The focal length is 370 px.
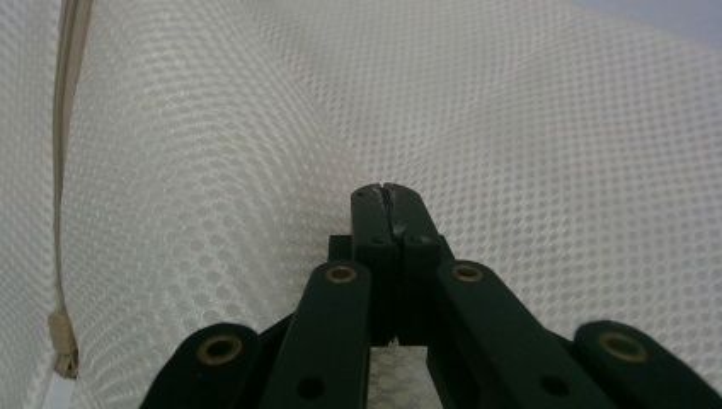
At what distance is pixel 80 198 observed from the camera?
0.139m

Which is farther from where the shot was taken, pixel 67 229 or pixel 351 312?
pixel 67 229

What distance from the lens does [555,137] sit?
0.169 m

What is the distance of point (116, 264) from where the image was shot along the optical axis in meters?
0.121

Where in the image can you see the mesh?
(212, 171)

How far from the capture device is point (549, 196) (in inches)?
6.30

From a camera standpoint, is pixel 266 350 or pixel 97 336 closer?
pixel 266 350

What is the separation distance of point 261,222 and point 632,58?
0.580 ft

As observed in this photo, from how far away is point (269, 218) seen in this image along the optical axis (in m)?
0.122

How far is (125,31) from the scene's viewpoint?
13.0 cm

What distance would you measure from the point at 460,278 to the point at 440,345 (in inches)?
0.59

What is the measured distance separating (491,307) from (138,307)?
102 millimetres

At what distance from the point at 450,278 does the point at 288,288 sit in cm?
5.8

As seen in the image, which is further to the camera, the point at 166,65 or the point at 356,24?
the point at 356,24

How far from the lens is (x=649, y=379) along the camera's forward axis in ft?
0.172

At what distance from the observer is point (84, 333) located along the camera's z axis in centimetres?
13.8

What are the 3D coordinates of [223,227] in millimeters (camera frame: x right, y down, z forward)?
(-41, 7, 111)

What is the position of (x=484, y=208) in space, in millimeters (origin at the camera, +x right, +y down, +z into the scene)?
(55, 2, 164)
